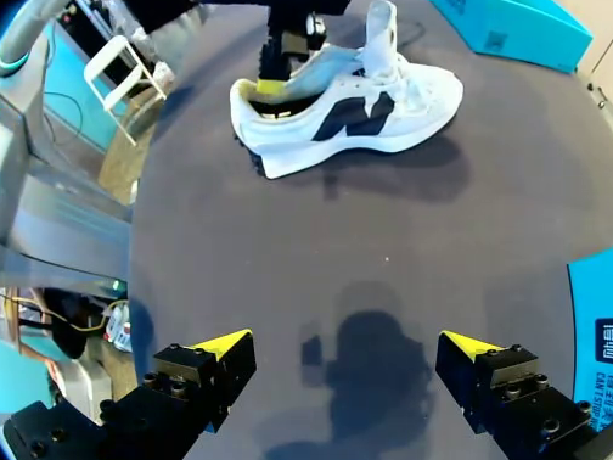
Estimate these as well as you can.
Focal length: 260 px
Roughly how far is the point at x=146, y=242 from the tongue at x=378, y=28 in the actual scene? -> 41.2 centimetres.
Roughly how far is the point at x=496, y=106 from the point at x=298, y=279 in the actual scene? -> 38.7 centimetres.
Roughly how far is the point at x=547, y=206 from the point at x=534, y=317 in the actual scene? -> 15.1 centimetres.
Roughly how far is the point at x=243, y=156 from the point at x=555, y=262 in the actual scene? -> 44.5 centimetres.
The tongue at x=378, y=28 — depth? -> 16.9 centimetres.
